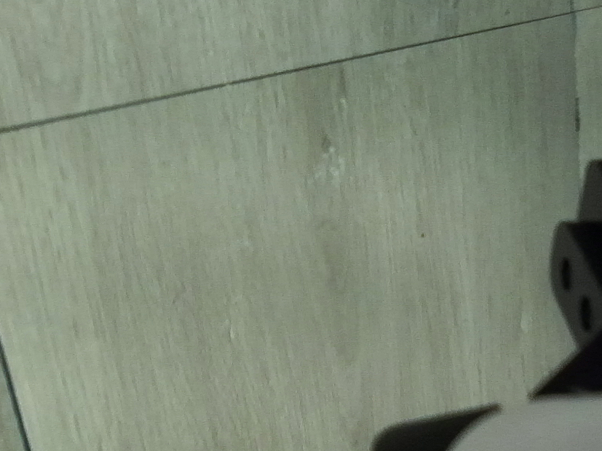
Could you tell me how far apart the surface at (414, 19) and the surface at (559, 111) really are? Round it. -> 11 cm
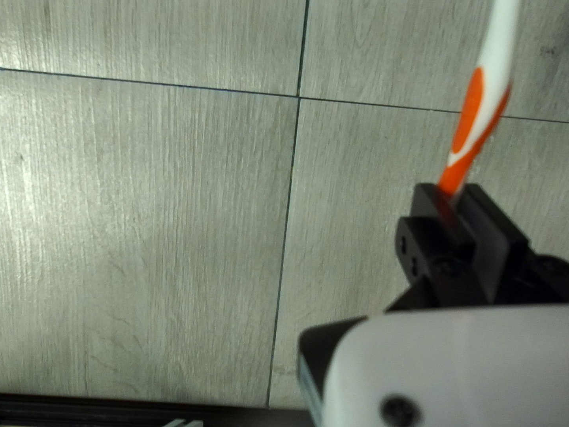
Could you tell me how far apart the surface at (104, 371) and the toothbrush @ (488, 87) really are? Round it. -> 42 cm
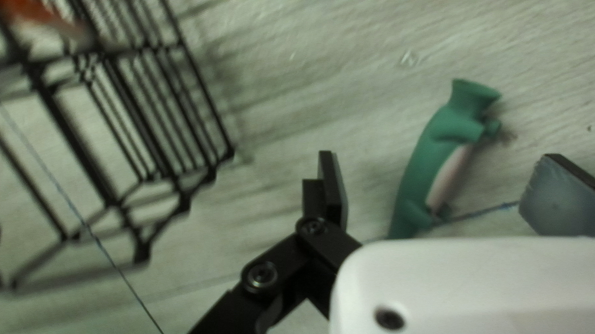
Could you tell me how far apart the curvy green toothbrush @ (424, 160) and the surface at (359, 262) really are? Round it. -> 10 cm
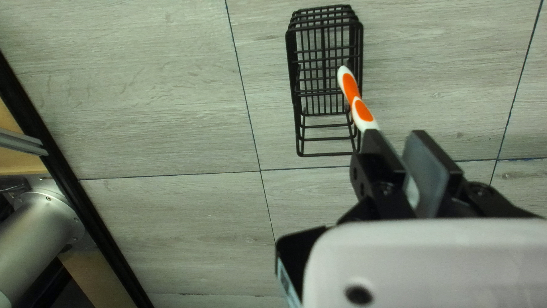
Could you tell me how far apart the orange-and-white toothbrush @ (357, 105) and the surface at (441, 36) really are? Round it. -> 20 cm
